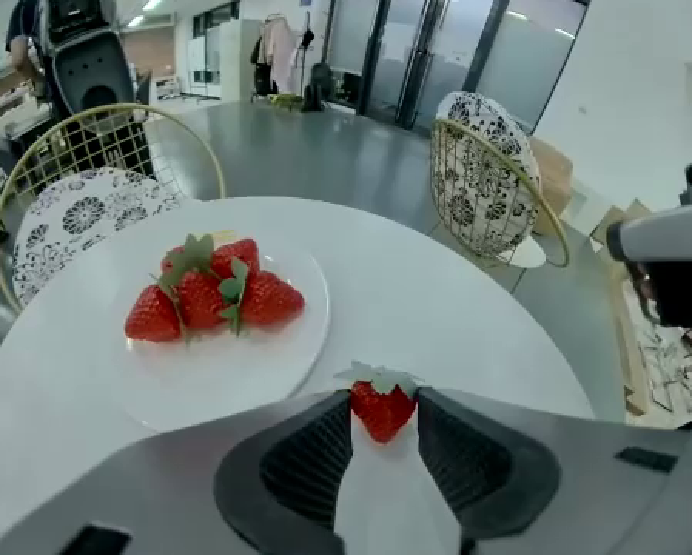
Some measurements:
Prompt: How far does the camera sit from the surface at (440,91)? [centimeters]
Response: Estimated at 240.4 centimeters.

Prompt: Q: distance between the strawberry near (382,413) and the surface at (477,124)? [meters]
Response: Around 0.498 meters, point to point.

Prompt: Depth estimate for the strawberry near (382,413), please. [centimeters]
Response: 9.6 centimeters.

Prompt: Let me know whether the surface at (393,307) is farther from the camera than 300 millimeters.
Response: No.

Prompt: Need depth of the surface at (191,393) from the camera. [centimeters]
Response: That's 10.6 centimeters.

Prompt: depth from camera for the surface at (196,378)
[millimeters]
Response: I'd say 112 millimeters.

